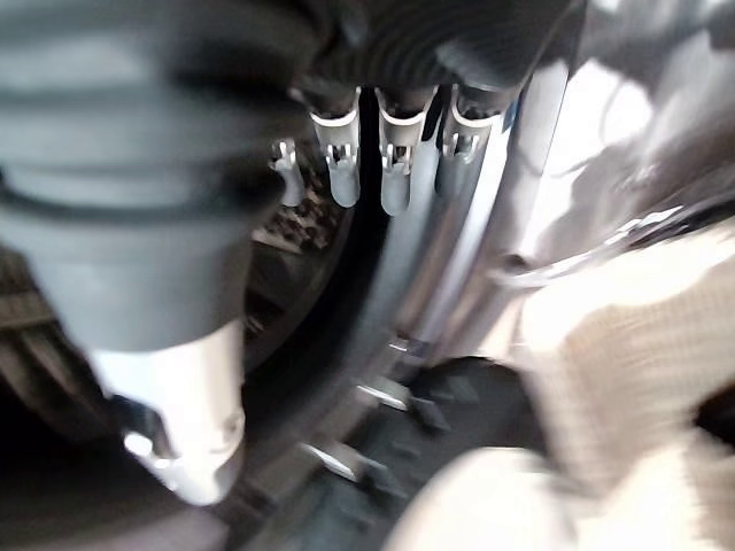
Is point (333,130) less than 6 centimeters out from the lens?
no
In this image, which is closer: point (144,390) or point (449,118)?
point (144,390)
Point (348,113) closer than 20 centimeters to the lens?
yes
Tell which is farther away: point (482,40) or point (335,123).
point (335,123)
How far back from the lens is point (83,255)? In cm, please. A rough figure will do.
5
